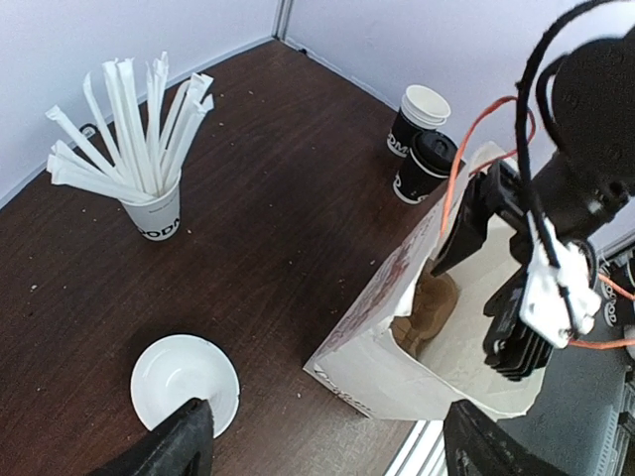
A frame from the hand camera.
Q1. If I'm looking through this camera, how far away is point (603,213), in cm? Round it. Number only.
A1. 15

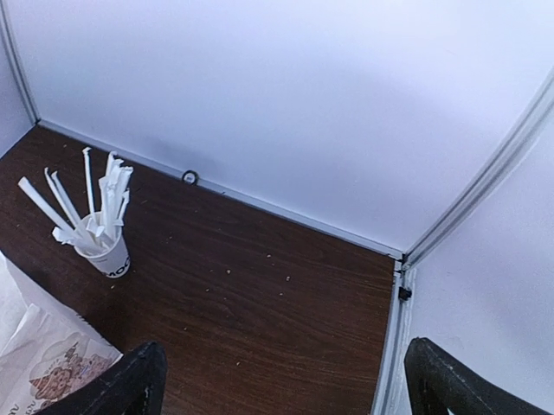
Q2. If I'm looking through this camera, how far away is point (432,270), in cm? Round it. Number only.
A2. 54

